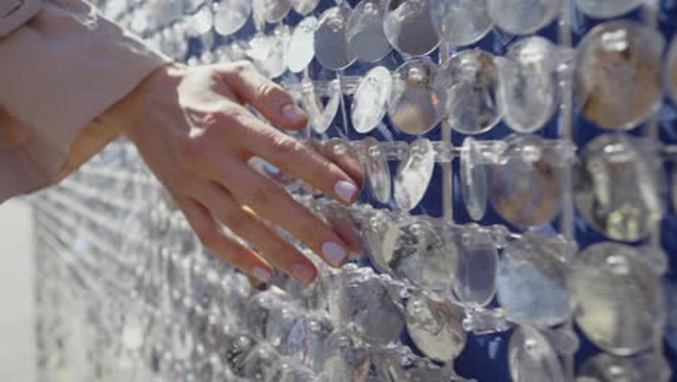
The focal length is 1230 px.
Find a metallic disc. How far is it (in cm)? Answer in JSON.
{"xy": [616, 298], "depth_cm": 74.5}
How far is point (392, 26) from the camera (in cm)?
90.8
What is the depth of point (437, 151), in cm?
90.3
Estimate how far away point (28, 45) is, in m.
1.113
